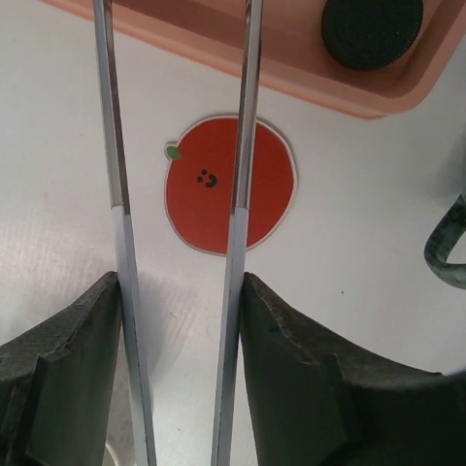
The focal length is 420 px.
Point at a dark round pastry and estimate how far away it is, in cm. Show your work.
Location: (369, 26)
Opposite edges: (322, 34), (416, 34)
Span in the image = 416 - 322 = 94 px
Physical span ≈ 4.4 cm
Depth = focal length * physical span / span in the image = 420 * 4.4 / 94 = 19.7 cm
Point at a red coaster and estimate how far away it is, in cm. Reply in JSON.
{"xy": [201, 167], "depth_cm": 25.8}
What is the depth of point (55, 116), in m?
0.26
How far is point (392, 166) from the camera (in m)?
0.25
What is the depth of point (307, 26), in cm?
21.5
